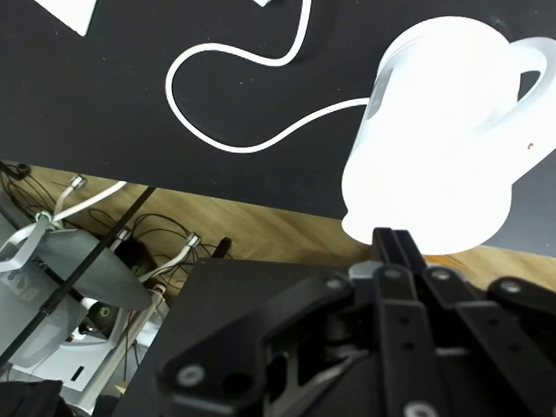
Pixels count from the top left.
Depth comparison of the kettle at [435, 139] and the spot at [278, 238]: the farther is the spot at [278, 238].
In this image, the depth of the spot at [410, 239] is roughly 15.4 centimeters.
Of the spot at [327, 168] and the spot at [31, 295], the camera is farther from the spot at [31, 295].
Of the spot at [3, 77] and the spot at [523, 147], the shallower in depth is the spot at [523, 147].
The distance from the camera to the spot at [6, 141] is 79.4 centimeters.
